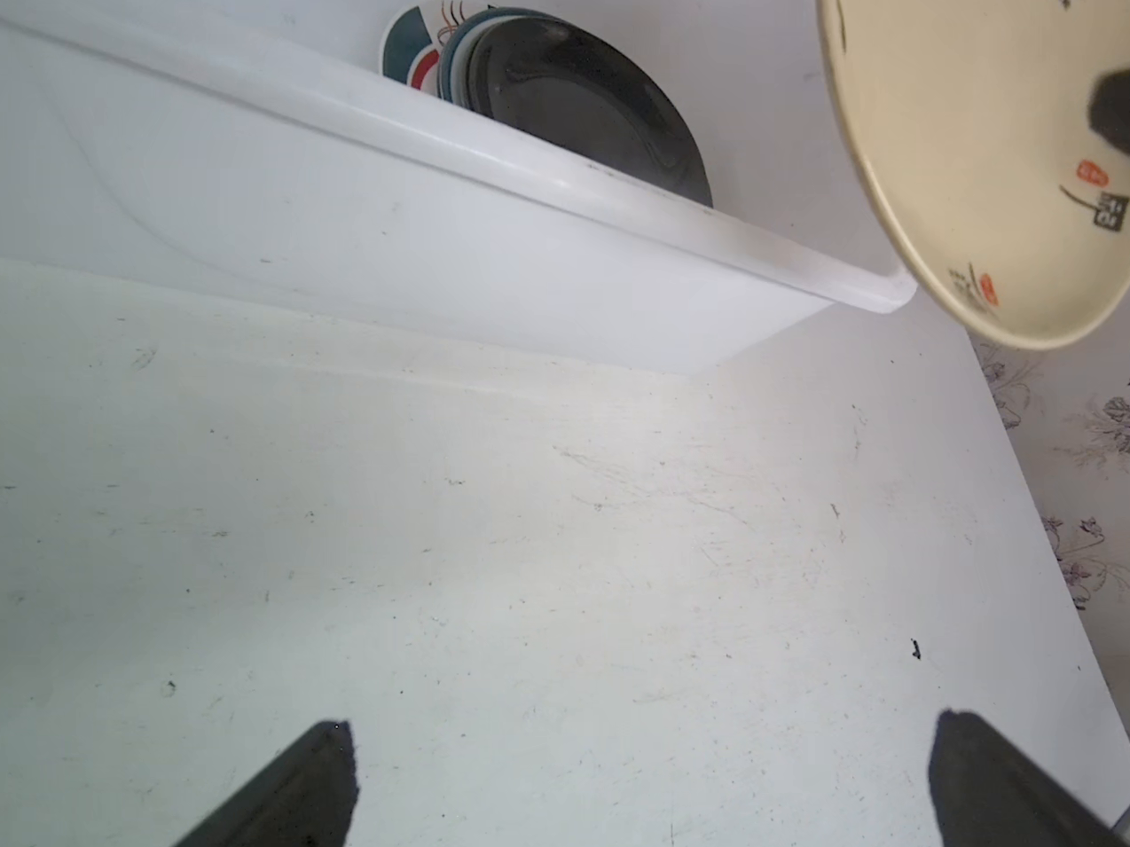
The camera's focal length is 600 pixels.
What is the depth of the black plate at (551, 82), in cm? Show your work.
Actual size ≈ 14.3 cm
Opposite edges: (473, 47), (693, 138)
Size in pixels = √((693 - 473)² + (138 - 47)²) = 238 px
Depth = focal length × actual size / size in pixels = 600 × 14.3 / 238 = 36.1 cm
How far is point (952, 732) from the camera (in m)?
0.091
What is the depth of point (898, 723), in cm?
39.5
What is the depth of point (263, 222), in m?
0.207
